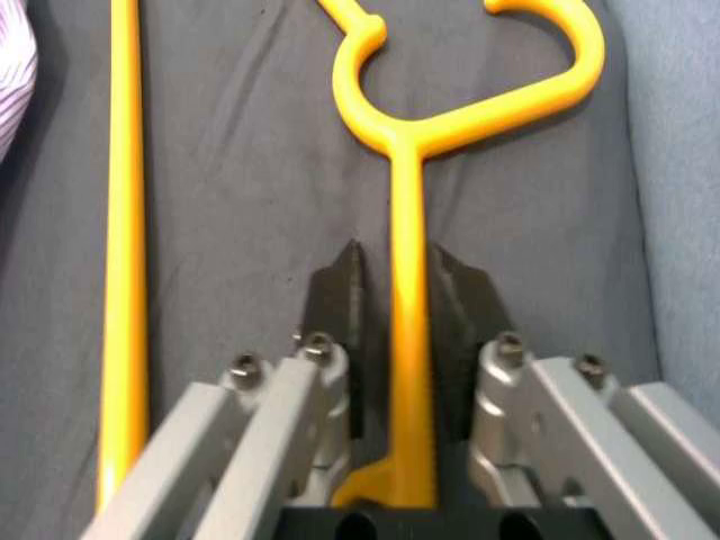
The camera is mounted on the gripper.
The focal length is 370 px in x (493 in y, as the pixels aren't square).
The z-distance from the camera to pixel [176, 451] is 6.4cm.
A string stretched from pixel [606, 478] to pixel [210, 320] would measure 12.9cm.
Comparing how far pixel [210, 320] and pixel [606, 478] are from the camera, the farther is pixel [210, 320].
